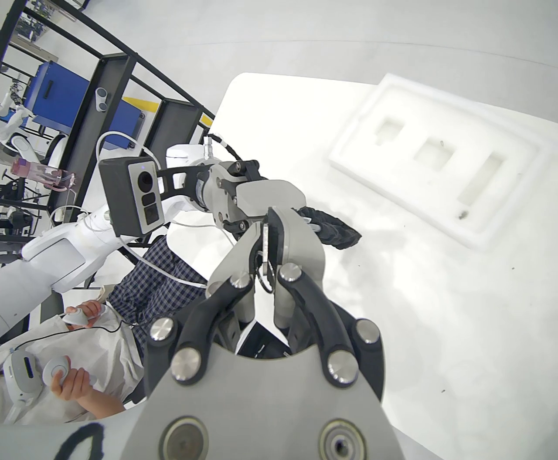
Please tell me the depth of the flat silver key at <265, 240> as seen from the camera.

~11.5 centimeters.

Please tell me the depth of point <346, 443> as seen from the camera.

~4.2 centimeters.

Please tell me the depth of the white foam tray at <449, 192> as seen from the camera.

~33.7 centimeters.

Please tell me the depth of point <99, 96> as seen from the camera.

~78.0 centimeters.

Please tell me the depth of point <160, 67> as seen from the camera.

~212.8 centimeters.

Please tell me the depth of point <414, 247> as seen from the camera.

~37.6 centimeters.

